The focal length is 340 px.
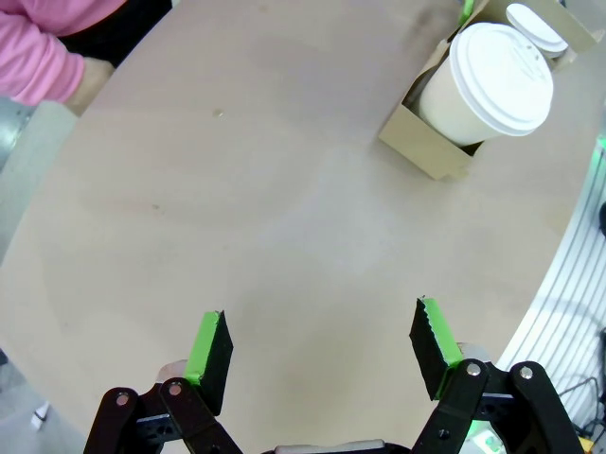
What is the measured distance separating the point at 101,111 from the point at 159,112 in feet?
0.29

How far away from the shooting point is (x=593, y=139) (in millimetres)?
373

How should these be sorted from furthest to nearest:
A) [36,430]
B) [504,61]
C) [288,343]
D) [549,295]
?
1. [36,430]
2. [549,295]
3. [288,343]
4. [504,61]

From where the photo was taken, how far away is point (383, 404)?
350 millimetres

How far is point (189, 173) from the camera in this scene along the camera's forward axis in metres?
0.37

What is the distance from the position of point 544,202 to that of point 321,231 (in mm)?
295

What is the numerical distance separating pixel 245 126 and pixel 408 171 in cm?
18.9

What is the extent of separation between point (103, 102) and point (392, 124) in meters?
0.36

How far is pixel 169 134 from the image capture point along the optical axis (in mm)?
370

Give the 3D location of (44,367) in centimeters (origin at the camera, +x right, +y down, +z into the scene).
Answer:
(-35.5, 18.7, 35.1)

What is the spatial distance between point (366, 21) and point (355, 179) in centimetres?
21.6

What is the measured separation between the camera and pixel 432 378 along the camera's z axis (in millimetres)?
108

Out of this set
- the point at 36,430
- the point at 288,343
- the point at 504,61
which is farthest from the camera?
the point at 36,430

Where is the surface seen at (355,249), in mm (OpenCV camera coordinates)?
(56, 18, 362)

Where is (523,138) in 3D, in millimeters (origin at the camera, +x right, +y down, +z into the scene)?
(286, -121, 371)

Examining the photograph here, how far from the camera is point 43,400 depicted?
47.09 inches

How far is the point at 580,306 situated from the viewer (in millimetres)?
501

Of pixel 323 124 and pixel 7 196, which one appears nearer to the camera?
pixel 323 124

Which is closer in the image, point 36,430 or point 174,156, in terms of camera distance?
point 174,156

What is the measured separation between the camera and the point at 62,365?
1.154 feet

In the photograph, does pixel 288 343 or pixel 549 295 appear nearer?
pixel 288 343

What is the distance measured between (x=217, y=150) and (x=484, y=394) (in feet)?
1.15

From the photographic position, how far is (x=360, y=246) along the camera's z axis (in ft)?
1.19
